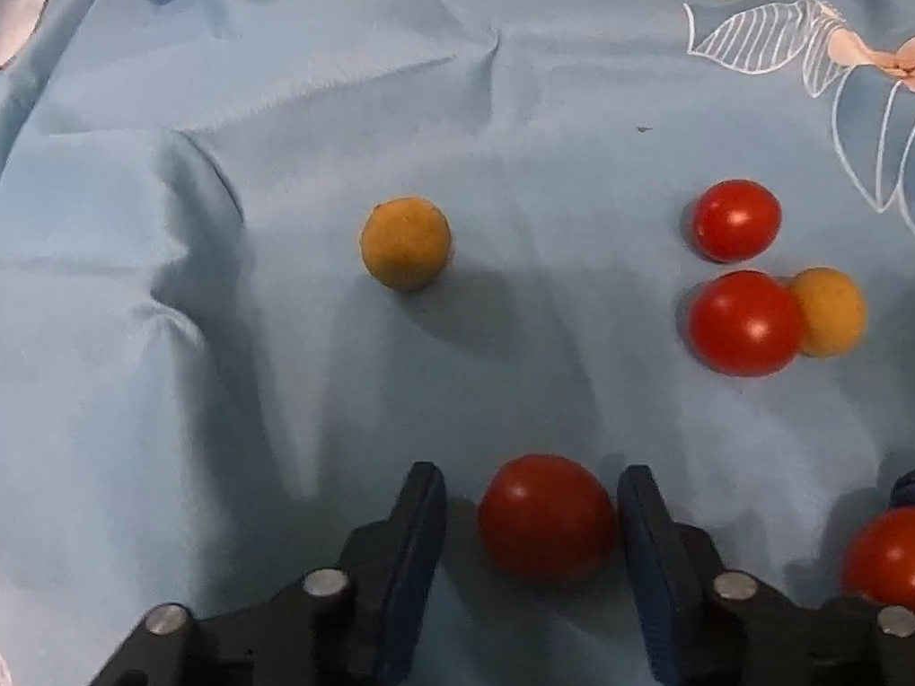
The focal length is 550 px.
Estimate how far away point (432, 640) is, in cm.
10.7
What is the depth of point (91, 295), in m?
0.106
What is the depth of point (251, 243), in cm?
15.1
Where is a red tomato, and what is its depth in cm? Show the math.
Location: (548, 516)
Endpoints: (477, 514), (616, 521)
Span in the image = √((616 − 477)² + (521 − 514)²) = 139 px
Real span ≈ 2.8 cm
Distance from the camera = focal length × real span / span in the image = 550 × 2.8 / 139 = 11.1 cm
